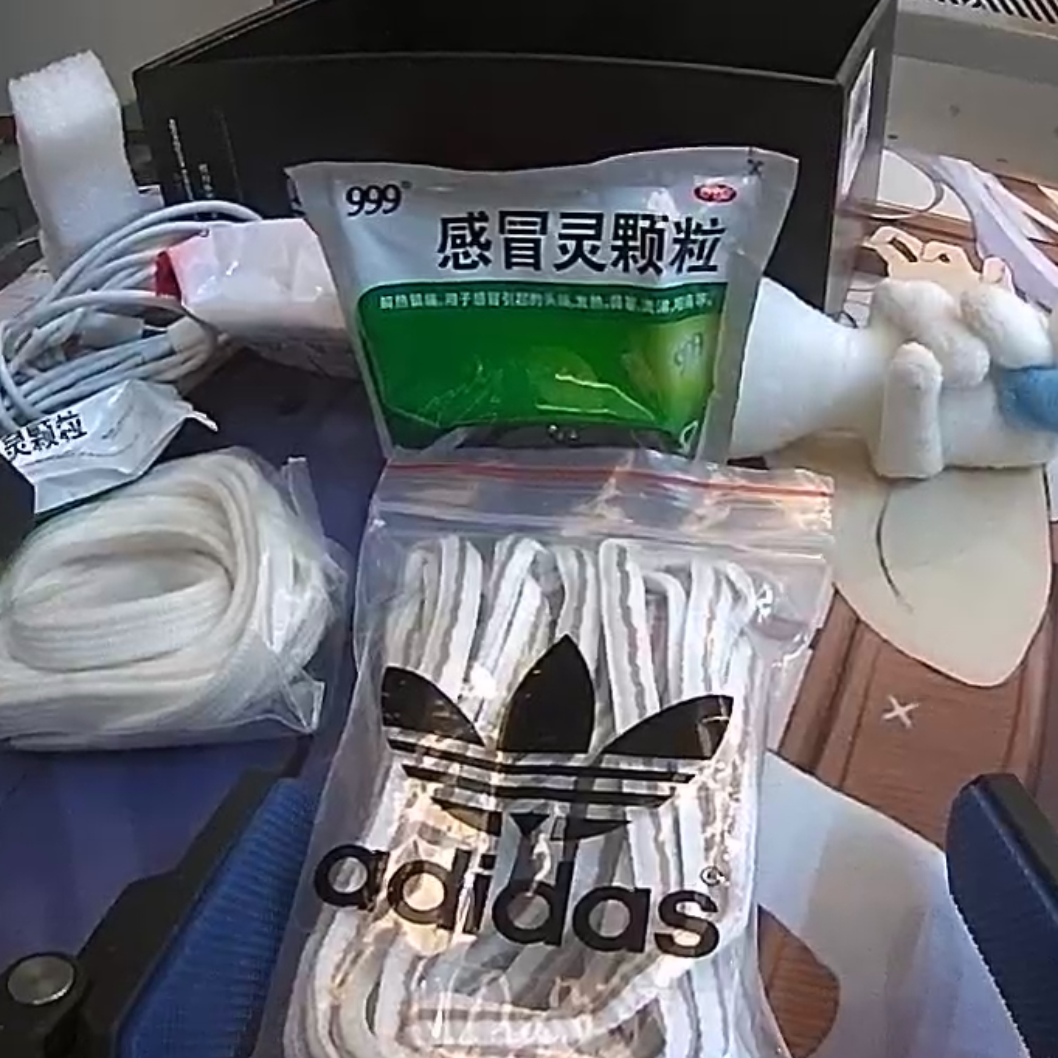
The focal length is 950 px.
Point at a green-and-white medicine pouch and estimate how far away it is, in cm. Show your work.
Position in the image: (546, 292)
Edge pixels: (342, 302), (753, 302)
Size in pixels = 753 - 342 = 411 px
True size ≈ 7.2 cm
Depth = focal length · true size / size in pixels = 950 · 7.2 / 411 = 16.6 cm
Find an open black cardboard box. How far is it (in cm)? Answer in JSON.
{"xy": [523, 75], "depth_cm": 17.2}
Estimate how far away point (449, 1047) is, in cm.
8.7
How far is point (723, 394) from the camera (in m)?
0.17
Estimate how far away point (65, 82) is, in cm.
16.8
